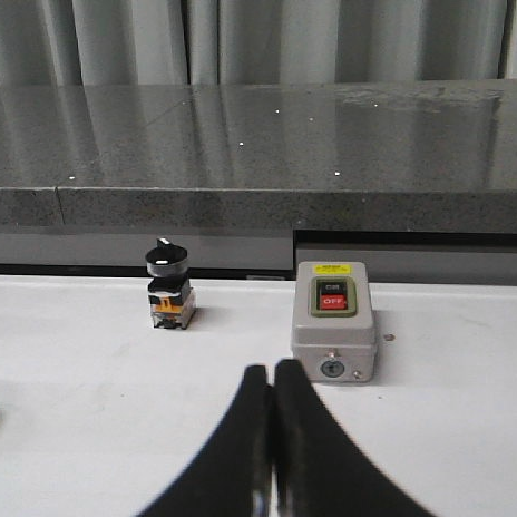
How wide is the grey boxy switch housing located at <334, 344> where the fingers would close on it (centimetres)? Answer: 6cm wide.
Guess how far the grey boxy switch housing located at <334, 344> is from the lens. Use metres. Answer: Approximately 0.38m.
